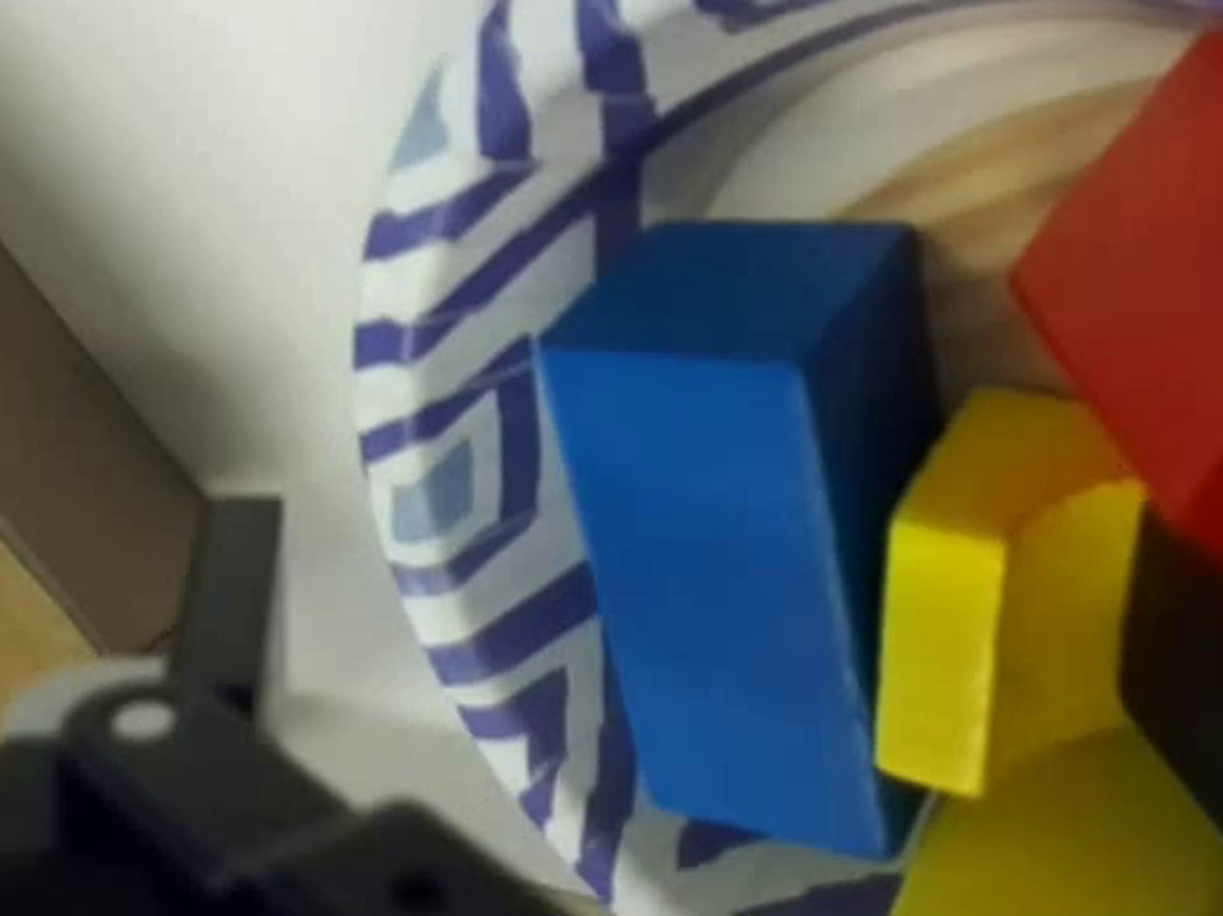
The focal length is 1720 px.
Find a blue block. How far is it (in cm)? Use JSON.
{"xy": [741, 350], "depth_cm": 16.2}
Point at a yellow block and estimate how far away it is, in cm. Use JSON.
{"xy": [1022, 502], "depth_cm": 16.0}
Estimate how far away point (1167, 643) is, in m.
0.155
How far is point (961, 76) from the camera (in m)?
0.173
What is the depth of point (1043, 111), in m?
0.169
